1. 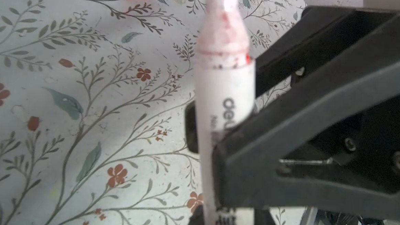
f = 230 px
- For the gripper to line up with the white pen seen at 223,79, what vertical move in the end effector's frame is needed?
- 0.063 m up
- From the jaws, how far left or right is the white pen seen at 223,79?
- 0.002 m to the left
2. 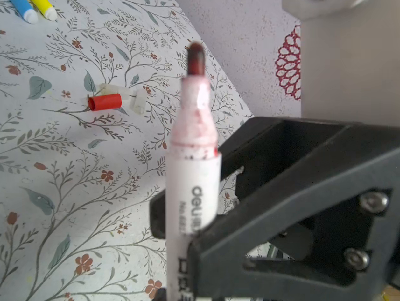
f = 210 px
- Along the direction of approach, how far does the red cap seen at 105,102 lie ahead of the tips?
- about 0.213 m
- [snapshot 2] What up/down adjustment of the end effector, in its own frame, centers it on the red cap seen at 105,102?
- 0.045 m up
